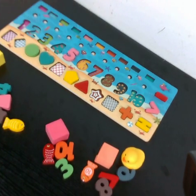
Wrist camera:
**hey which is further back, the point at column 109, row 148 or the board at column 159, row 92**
board at column 159, row 92

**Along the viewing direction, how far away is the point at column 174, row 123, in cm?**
62.9

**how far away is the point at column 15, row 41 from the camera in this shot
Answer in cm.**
63.0

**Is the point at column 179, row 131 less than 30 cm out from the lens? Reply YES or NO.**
NO

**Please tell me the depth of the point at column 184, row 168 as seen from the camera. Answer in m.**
0.572

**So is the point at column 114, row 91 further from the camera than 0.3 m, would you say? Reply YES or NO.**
YES

